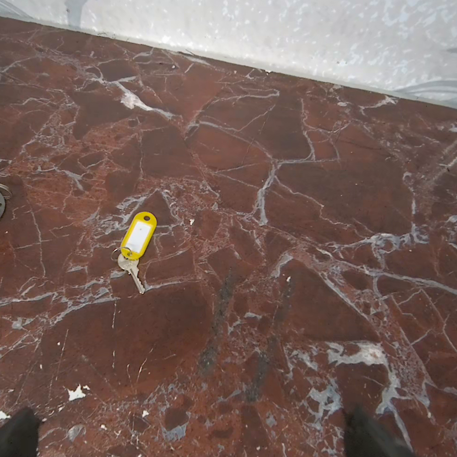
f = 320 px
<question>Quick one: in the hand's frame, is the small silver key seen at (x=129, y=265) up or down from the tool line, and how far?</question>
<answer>Move 53 millimeters down.</answer>
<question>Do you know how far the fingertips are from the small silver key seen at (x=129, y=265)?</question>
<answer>Close to 192 millimeters.</answer>
